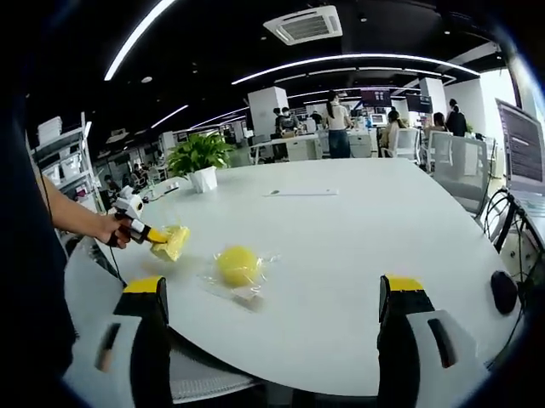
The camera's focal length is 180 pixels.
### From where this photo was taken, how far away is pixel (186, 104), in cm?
423.3 centimeters.

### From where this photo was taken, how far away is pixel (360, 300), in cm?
21.7 centimeters.

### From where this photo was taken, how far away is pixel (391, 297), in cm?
7.0 centimeters.

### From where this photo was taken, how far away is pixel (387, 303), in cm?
6.7 centimeters.

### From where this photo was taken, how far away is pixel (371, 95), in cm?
235.8 centimeters.

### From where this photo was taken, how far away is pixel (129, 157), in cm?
462.9 centimeters.

